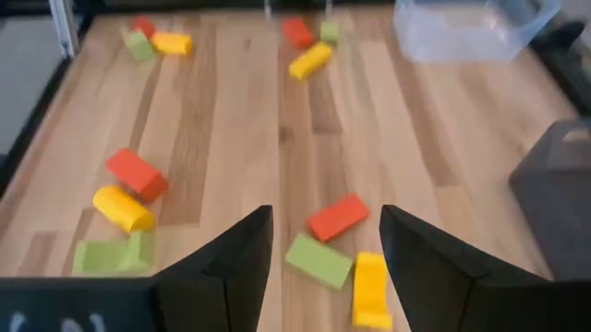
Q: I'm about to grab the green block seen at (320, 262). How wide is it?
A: 3.2 centimetres
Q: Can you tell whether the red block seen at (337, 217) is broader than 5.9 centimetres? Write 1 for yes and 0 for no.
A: 0
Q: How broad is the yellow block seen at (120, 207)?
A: Best guess: 2.9 centimetres.
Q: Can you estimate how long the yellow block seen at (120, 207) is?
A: I'd put the yellow block seen at (120, 207) at 6.9 centimetres.
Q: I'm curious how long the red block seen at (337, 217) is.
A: Probably 6.2 centimetres.
